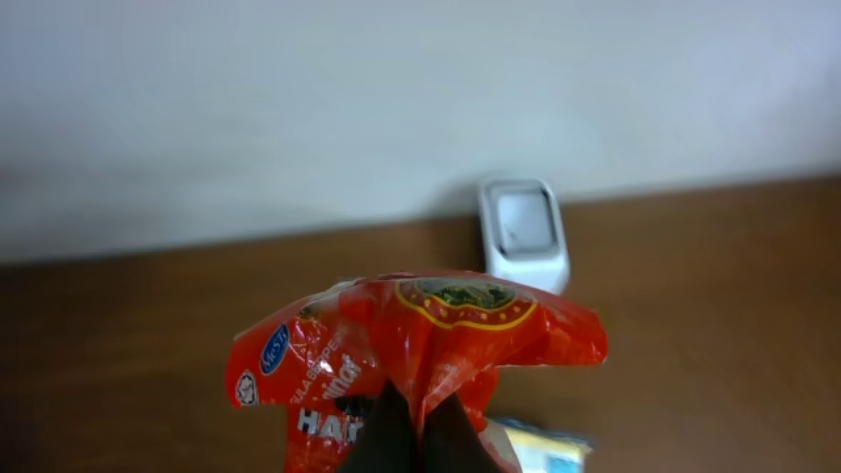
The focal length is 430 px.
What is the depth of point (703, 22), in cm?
40.4
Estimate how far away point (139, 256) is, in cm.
50.1
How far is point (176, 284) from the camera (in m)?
0.485
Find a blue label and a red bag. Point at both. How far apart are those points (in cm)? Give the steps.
Blue label: at (279, 340), depth ≈ 11.2 cm
Red bag: at (422, 330), depth ≈ 8.7 cm
Gap across the image ≈ 3.9 cm
Depth gap = 11.2 - 8.7 = 2.5 cm
Straight-line distance = √(gap across the image² + depth gap²) = √(3.9² + 2.5²) = 4.6 cm
